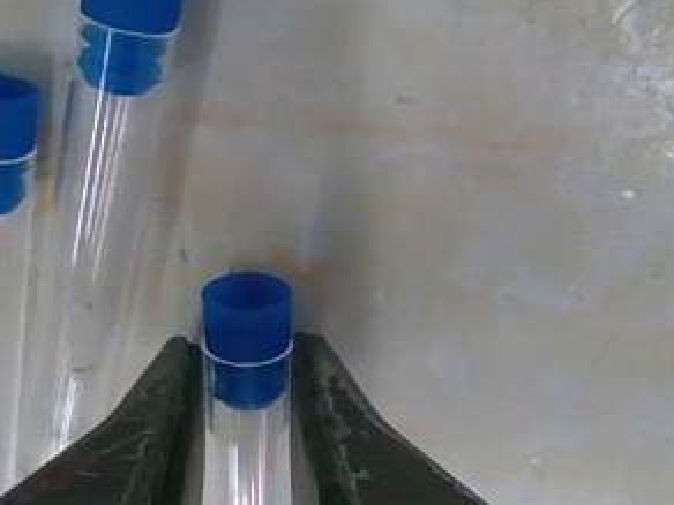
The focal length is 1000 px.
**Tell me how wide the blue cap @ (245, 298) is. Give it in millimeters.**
Somewhere near 12 mm.

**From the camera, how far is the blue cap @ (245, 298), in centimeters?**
That's 14.1 cm.

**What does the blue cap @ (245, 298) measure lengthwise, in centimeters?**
About 1.9 cm, I think.

